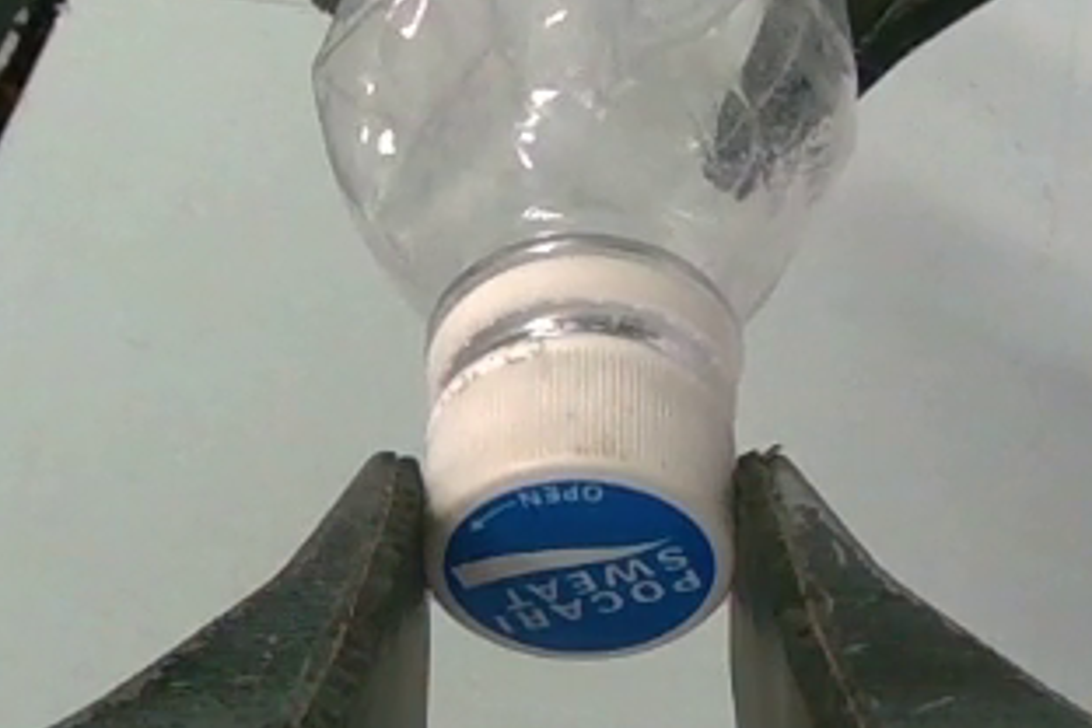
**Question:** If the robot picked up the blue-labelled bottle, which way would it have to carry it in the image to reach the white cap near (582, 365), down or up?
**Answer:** down

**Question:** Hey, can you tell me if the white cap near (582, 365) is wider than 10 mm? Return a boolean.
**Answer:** True

